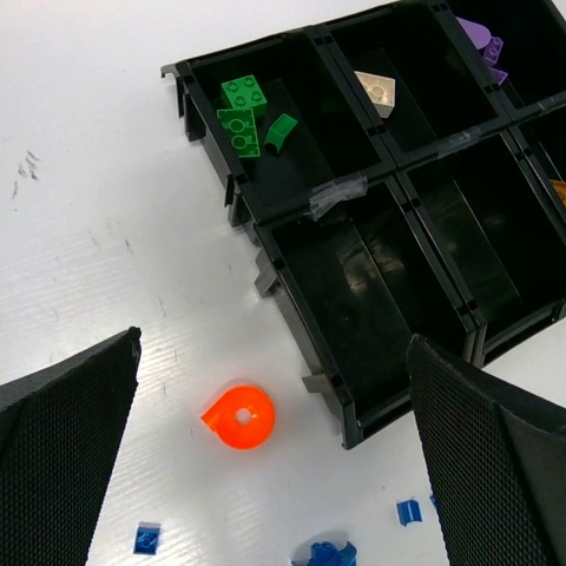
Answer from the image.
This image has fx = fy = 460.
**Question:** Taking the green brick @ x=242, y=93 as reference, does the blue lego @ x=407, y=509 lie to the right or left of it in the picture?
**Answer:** Right

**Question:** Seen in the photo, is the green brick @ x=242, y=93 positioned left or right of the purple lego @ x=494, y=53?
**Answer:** Left

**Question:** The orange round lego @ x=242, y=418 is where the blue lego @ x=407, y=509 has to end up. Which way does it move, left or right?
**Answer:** Left

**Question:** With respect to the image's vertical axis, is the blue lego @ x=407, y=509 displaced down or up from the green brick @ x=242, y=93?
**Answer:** Down

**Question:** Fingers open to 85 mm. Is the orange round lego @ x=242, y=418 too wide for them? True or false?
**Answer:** False

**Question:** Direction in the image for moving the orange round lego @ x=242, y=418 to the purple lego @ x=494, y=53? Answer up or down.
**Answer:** Up

